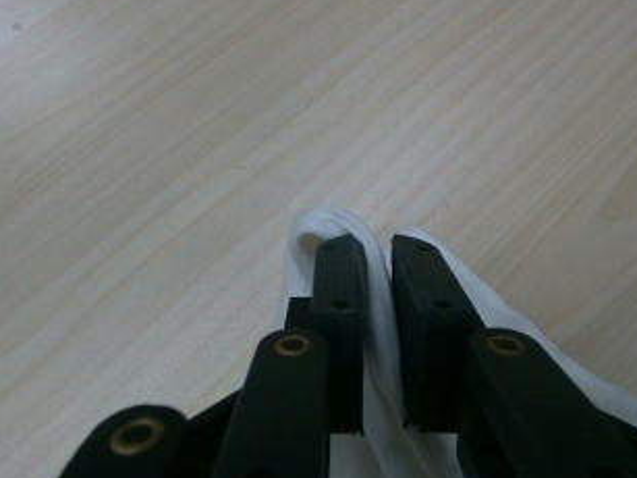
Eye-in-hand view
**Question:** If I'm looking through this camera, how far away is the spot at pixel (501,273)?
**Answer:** 6.6 inches

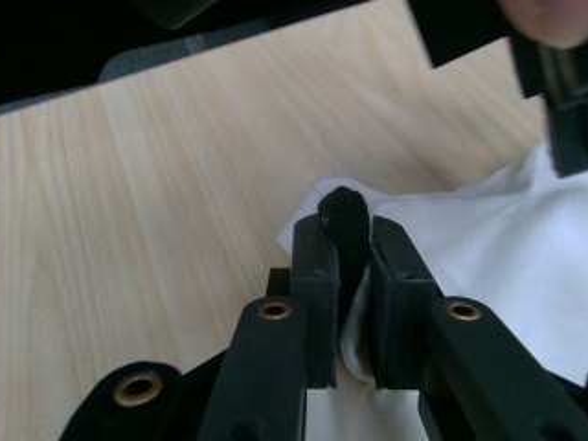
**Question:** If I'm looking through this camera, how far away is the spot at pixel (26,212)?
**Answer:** 6.7 inches

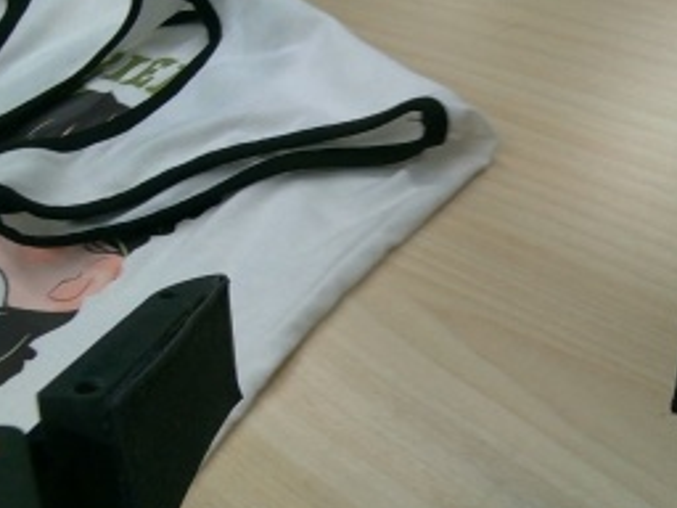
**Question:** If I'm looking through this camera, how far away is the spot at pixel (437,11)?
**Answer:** 11.8 inches

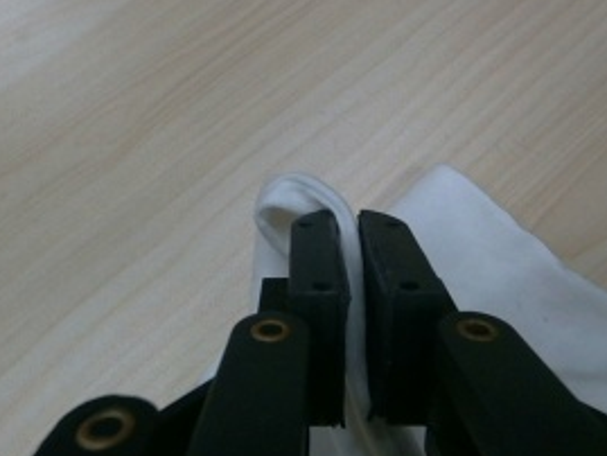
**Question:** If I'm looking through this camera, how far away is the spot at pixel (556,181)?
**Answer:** 8.7 inches

